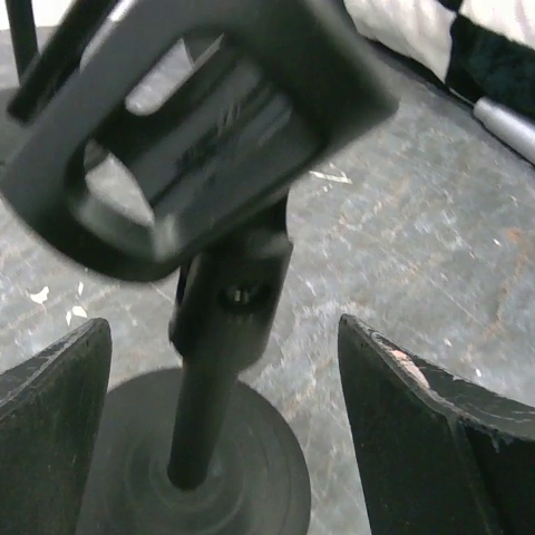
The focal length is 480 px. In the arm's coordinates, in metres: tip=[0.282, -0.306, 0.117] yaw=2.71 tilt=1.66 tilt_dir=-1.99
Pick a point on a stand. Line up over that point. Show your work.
Stand: pixel (197, 459)
Going straight down, the gripper lands at: (191, 467)
Gap right in the picture ~ -0.001 m
Gap up in the picture ~ -0.019 m
Picture right, in the arm's axes = (cos(yaw), sin(yaw)) = (cos(2.71), sin(2.71)) = (-0.908, 0.418)
Picture up, in the arm's axes = (-sin(yaw), cos(yaw)) = (-0.418, -0.908)
Move = gap right * picture right + gap up * picture up = -0.001 * (-0.908, 0.418) + (-0.019) * (-0.418, -0.908) = (0.009, 0.017) m
New position = tip + move = (0.282, -0.306) + (0.009, 0.017) = (0.291, -0.289) m
Length of the move = sqrt(0.009**2 + 0.017**2) = 0.019 m
Lined up before the move (within 0.02 m)? 0.019 < 0.02, so yes
